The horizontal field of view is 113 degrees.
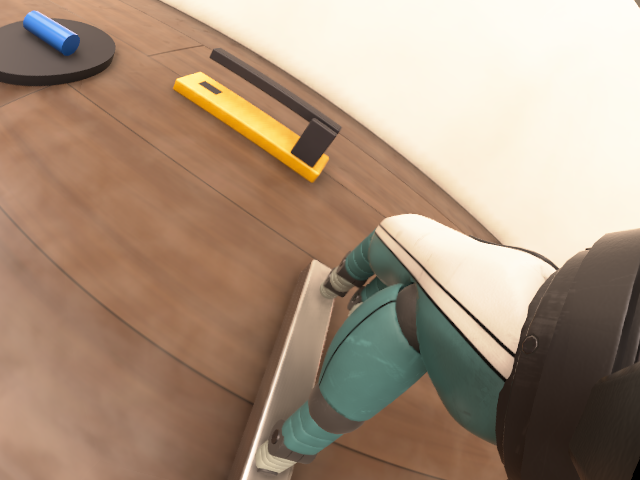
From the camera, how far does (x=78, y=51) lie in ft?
0.823

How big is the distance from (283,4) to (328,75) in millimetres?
160

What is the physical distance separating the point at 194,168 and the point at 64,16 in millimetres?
382

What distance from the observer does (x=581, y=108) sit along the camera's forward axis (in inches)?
16.95

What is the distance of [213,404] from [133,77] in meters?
0.344

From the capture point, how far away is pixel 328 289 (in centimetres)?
20.4

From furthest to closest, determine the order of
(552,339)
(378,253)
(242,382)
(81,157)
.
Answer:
(81,157), (242,382), (378,253), (552,339)

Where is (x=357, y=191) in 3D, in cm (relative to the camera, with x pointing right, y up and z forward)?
(4.7, 6.0, 40.2)

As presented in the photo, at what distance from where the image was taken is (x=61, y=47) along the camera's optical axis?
0.722 feet

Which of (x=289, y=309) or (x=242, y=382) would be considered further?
(x=289, y=309)

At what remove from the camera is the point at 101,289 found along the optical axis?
159 mm

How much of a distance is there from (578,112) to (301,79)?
1.735ft

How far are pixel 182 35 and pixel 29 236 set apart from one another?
1.476ft

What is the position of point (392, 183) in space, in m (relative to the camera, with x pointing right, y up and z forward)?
(0.110, 0.086, 0.483)

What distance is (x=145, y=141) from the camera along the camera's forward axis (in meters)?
0.251

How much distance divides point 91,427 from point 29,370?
43 mm

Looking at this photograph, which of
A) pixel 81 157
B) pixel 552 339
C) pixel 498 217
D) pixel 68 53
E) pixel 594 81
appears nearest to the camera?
pixel 552 339

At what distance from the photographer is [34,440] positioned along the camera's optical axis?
89 millimetres

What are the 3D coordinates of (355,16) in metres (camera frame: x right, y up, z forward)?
(0.060, 0.380, 0.462)

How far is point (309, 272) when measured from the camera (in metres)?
0.234

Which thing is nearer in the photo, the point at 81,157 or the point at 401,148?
the point at 81,157

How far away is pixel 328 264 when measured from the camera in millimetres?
286
